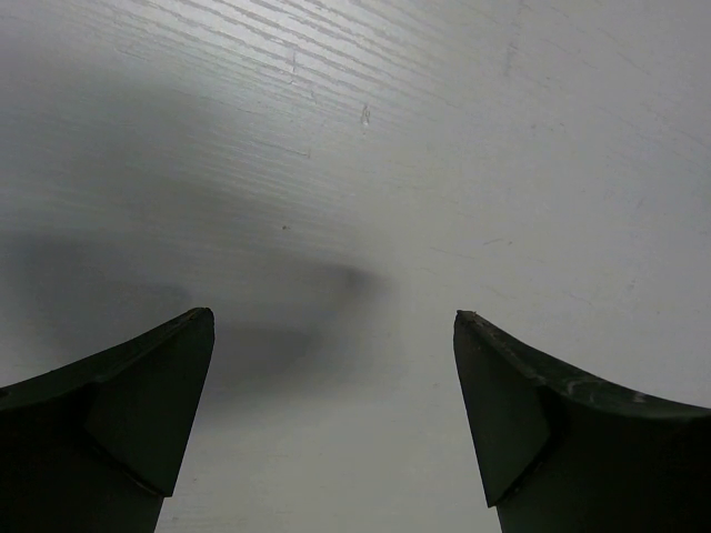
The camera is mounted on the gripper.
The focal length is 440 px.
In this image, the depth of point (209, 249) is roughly 16.1 cm.
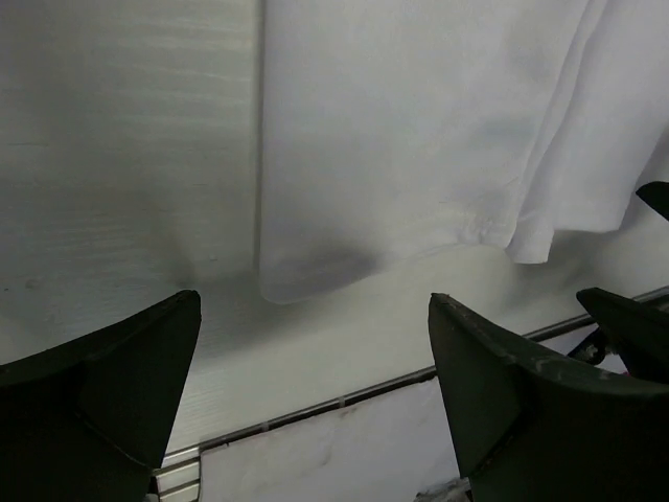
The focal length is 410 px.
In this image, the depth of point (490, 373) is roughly 9.1 cm.
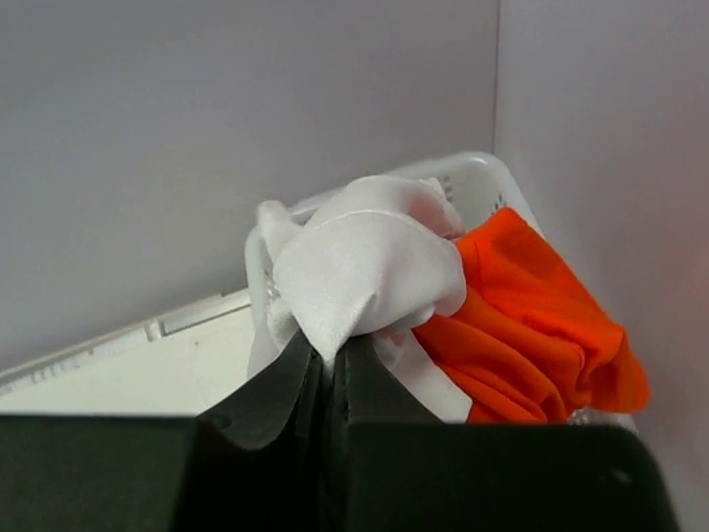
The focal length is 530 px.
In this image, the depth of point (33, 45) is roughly 32.1 cm.
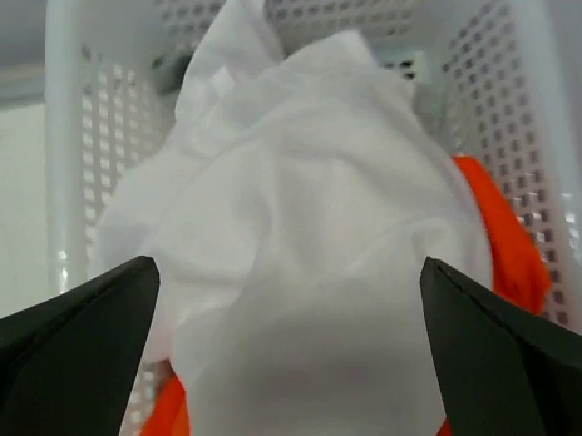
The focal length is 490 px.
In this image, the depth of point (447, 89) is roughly 32.7 cm.
